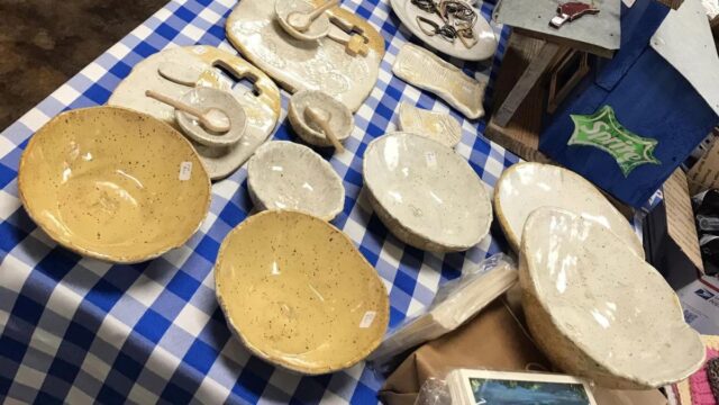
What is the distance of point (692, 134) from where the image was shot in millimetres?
1308

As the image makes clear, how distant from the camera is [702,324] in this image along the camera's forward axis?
1.70m

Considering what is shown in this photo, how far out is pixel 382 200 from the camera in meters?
1.14

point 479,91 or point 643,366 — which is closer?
point 643,366

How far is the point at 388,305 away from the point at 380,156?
1.36 feet

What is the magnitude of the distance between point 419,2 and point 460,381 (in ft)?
4.37

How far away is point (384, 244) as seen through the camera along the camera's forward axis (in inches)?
45.4

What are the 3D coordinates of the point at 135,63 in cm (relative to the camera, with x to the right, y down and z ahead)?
(-48, -30, 118)

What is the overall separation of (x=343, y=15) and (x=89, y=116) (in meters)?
0.86

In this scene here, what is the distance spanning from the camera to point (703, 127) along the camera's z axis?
50.6 inches

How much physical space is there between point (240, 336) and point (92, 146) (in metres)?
0.45

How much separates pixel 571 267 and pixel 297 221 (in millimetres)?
502

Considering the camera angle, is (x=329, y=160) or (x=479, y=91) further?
(x=479, y=91)

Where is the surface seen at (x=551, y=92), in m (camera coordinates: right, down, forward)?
(0.56, -0.32, 1.62)

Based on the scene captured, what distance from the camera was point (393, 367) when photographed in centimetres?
96

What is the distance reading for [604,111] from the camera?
4.55 feet

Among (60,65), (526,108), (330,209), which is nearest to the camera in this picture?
(330,209)

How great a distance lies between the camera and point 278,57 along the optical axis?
4.49ft

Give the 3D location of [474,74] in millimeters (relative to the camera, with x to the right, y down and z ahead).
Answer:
(361, -400, 1729)

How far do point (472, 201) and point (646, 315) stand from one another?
0.43m

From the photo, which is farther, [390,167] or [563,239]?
[390,167]

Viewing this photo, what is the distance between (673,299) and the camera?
1.01 meters

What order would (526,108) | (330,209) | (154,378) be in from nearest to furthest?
1. (154,378)
2. (330,209)
3. (526,108)
